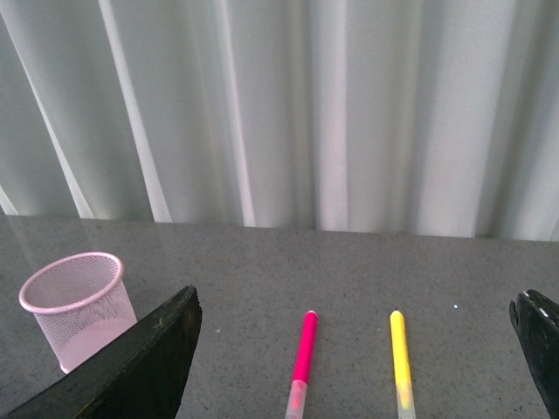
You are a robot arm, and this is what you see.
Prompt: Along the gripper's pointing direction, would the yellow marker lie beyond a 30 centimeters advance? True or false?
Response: false

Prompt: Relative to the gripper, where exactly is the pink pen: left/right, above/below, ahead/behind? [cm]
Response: 2.0 centimeters to the left / 26.4 centimeters down / 24.2 centimeters forward

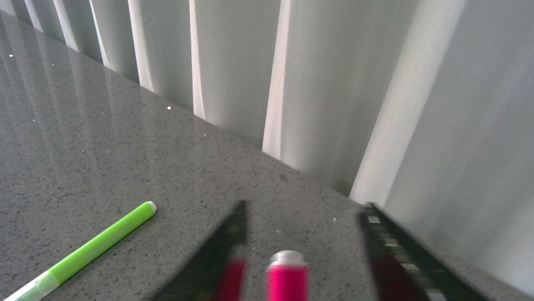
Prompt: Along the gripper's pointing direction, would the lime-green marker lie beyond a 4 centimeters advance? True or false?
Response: true

